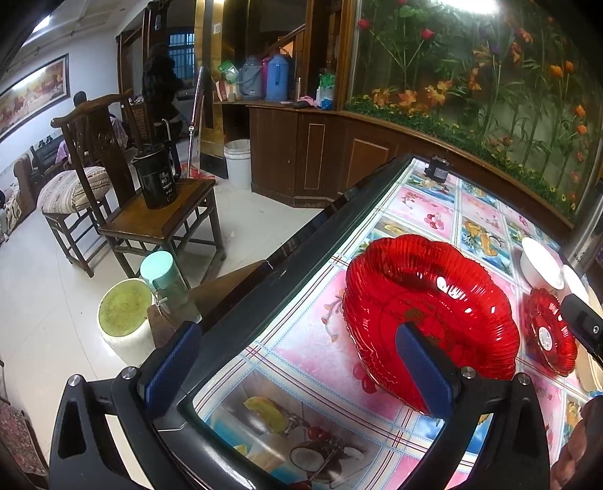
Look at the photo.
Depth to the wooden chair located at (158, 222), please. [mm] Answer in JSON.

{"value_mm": 706}

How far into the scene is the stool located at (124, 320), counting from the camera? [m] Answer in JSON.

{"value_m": 0.541}

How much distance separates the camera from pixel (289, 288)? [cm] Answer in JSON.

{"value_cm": 23.5}

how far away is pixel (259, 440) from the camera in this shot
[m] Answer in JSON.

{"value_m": 0.126}

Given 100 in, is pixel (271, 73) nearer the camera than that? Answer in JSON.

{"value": true}

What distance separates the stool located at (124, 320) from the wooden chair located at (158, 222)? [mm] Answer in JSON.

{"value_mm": 356}

